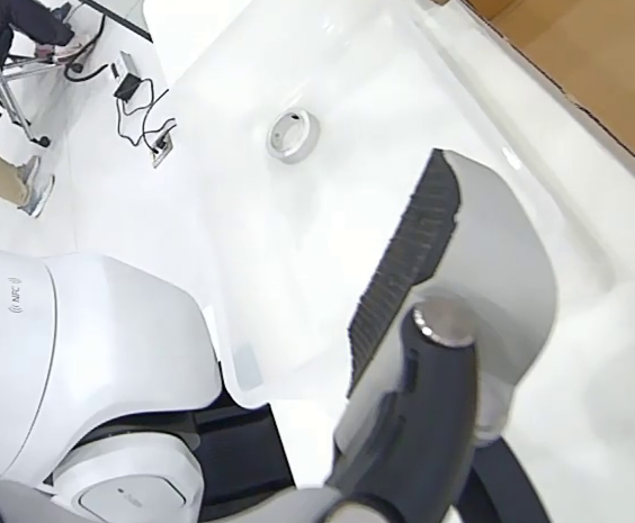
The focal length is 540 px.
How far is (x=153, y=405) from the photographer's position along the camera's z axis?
500 millimetres

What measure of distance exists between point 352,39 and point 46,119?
9.441ft

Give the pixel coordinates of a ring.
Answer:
(291, 129)

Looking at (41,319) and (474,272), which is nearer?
(474,272)

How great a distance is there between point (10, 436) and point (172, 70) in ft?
1.504

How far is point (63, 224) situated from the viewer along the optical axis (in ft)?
7.534

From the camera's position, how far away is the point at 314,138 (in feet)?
1.544

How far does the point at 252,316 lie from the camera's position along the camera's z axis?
0.394 meters

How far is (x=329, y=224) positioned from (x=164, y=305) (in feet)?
0.703

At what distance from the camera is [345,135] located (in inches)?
17.93

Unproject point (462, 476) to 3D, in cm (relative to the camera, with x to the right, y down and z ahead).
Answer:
(1.6, 2.5, 7.3)

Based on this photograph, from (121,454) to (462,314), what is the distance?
487mm

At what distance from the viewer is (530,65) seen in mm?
334

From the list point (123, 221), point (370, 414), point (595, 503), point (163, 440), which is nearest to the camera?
point (370, 414)

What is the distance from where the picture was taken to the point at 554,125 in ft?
1.178

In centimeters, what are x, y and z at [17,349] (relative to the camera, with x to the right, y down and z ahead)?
(-24.8, 7.9, 41.6)

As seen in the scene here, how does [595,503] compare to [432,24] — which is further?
[432,24]

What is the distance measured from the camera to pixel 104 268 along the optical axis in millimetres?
514
